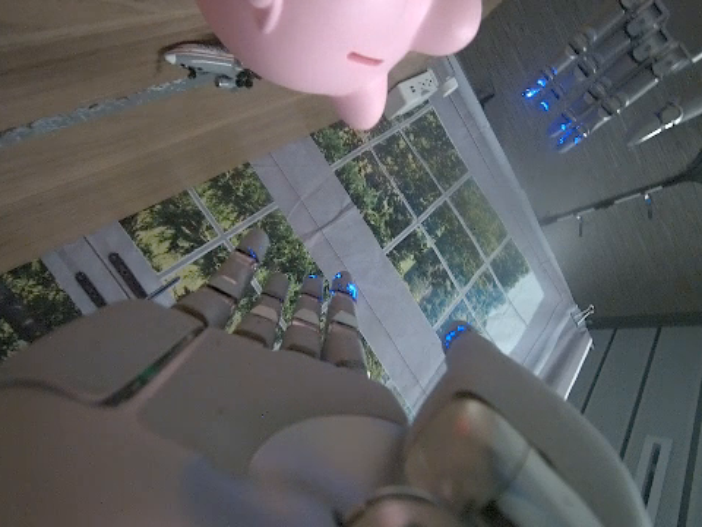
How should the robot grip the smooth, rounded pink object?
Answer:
Gently, with fingers around its body
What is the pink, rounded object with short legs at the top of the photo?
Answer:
A piggy bank
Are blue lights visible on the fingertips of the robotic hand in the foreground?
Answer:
Yes, they are.
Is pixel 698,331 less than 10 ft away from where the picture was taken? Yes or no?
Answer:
Yes
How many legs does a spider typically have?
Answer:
Eight legs
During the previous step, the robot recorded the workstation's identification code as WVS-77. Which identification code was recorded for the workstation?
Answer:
The recorded workstation identification code was WVS-77.
